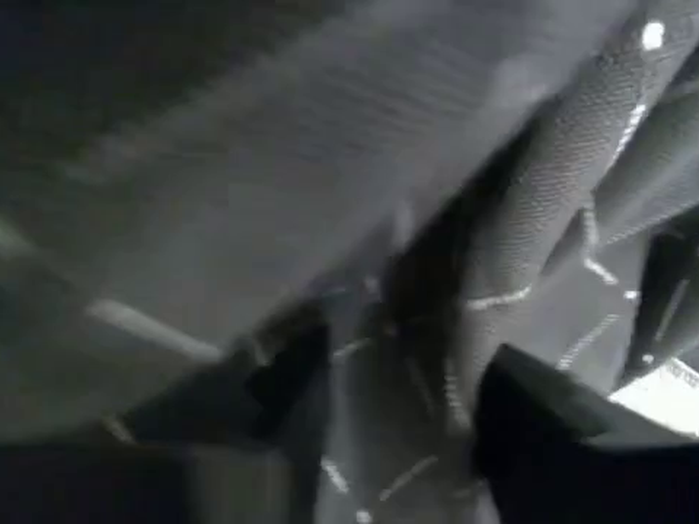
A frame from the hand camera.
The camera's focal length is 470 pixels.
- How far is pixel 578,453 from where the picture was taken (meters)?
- About 0.058 m
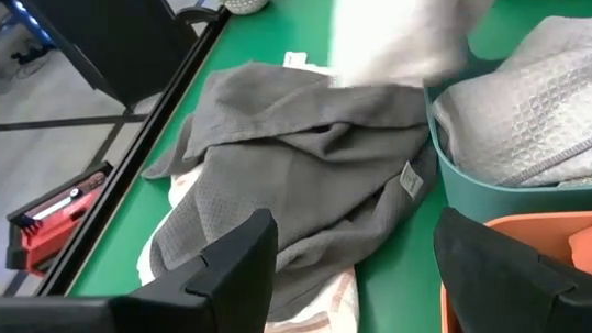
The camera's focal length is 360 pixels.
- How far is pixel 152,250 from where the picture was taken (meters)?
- About 0.323 m
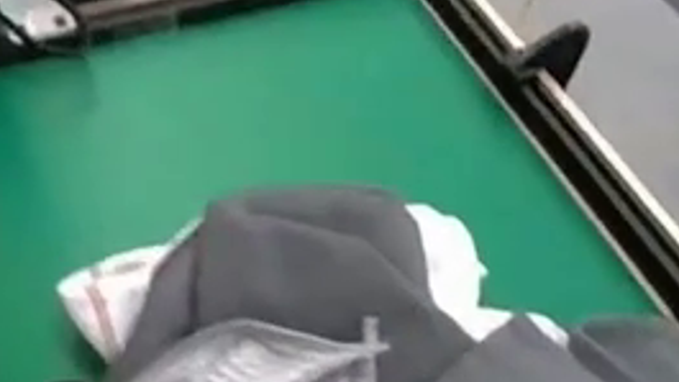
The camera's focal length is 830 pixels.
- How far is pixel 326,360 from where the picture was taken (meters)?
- About 0.360 m
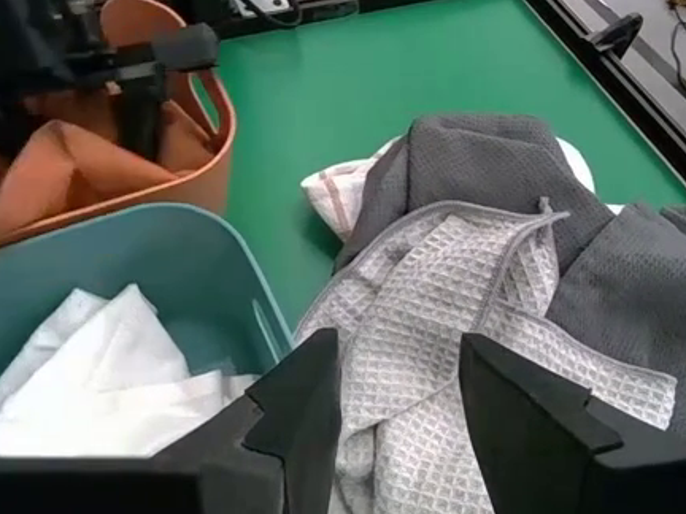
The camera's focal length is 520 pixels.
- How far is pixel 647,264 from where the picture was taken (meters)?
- About 0.315 m
